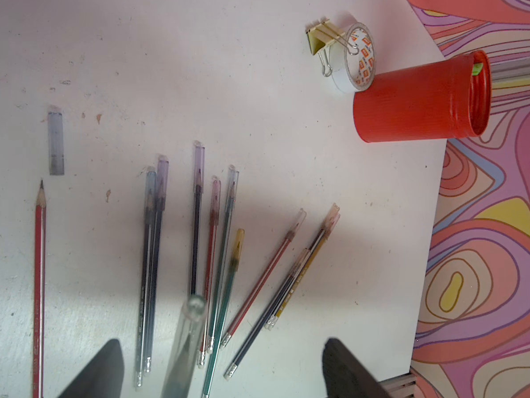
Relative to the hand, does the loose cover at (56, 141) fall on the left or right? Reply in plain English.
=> With the gripper as reference, the loose cover at (56, 141) sits to the left.
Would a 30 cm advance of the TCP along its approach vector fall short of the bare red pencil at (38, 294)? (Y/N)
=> N.
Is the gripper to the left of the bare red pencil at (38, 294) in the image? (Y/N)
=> N.
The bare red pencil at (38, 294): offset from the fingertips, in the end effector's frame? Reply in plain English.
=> In the end effector's own frame, reaching the bare red pencil at (38, 294) takes a move of 5.8 in to the left, 3.6 in down and 4.5 in forward.
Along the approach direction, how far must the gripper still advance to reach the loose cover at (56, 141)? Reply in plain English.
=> Along the tool axis, the loose cover at (56, 141) sits beyond the tool tip by 6.6 in.
